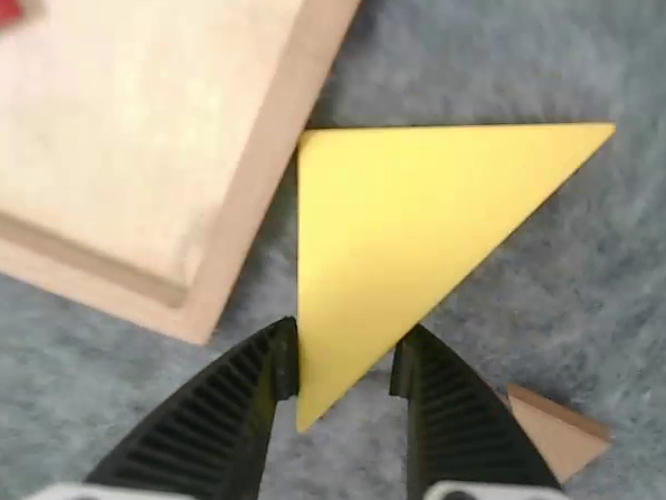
Please estimate how far the surface at (663, 463) lies from the surface at (665, 365). Measure in inches. Leave out the unit.
1.6
how far is it the surface at (291, 272) to the surface at (70, 90)
Measure in inches. Leave out the unit.
2.7
Work out how far the surface at (101, 411) is from the surface at (500, 378). Measure in inches. Leave out the unit.
4.9
